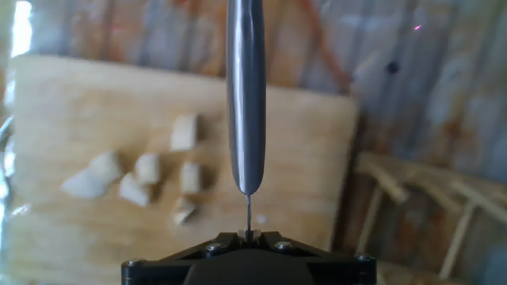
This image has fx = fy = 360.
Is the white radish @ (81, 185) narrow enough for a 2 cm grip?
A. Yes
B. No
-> B
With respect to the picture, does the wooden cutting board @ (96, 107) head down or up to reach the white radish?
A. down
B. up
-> A
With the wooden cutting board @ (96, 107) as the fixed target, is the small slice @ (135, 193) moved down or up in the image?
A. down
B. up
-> B
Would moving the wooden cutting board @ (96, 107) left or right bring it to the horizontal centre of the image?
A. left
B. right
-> B
